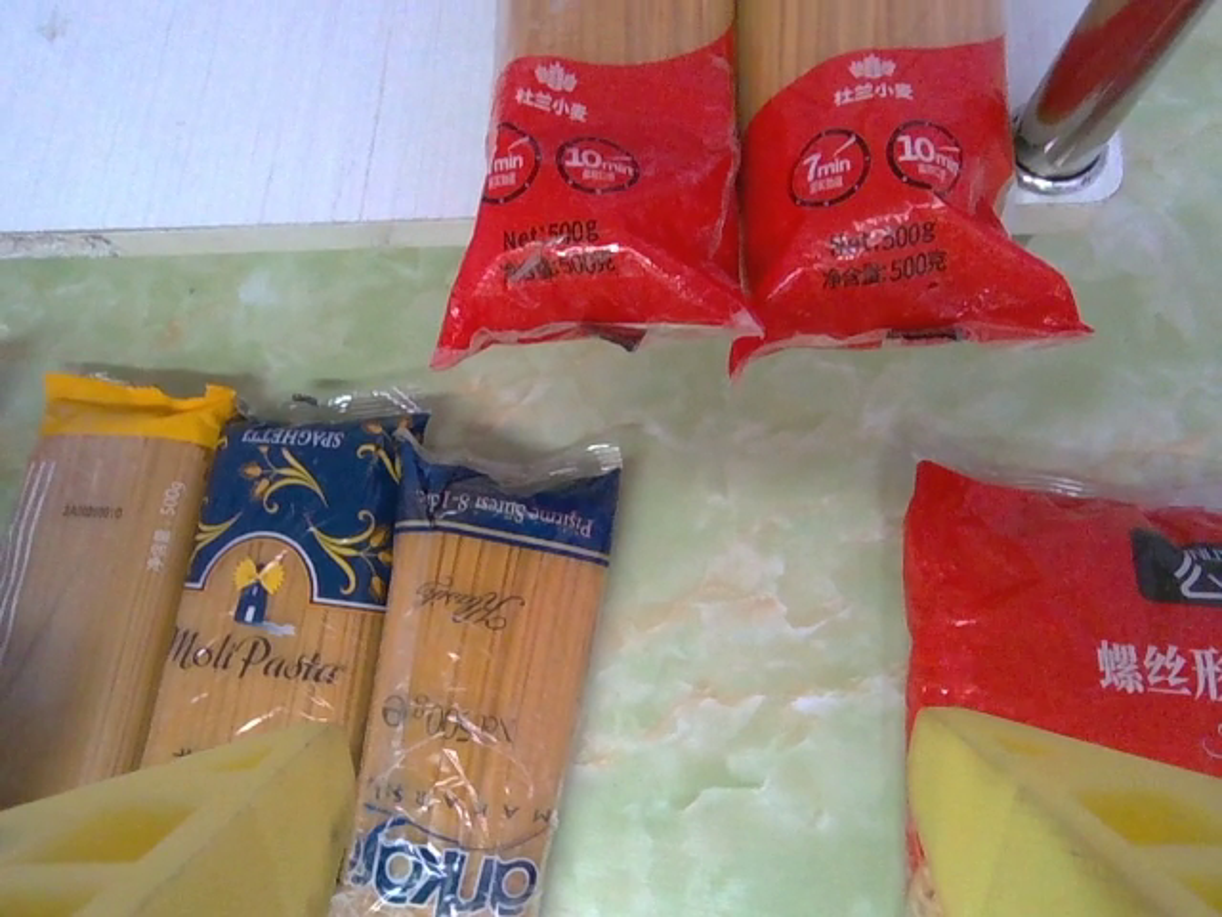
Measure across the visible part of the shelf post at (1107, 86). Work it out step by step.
Physical size ~ 2.2 cm
Edge pixels: (1059, 54), (1133, 104)
Apparent size = sqrt((1133 - 1059)**2 + (104 - 54)**2) = 89 px
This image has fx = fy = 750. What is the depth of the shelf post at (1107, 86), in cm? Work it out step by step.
Depth = focal length * physical size / apparent size = 750 * 2.2 / 89 = 18.5 cm
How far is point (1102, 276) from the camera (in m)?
0.273
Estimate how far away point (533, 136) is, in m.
0.185
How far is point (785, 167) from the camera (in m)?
0.188
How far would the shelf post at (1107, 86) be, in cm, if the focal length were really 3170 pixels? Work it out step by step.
Depth = focal length * physical size / apparent size = 3170 * 2.2 / 89 = 78.4 cm
